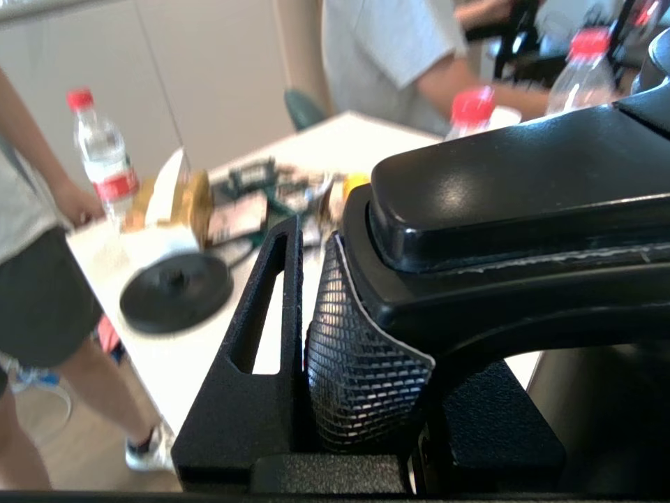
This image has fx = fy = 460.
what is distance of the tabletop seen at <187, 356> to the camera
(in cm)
~46.8 cm
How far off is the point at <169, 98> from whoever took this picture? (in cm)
~179.7 cm
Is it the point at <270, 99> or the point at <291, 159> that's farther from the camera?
the point at <270, 99>
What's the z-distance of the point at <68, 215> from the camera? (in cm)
~77.8 cm
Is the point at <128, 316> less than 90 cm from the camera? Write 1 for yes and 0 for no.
1
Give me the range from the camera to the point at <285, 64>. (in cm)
~207.7 cm
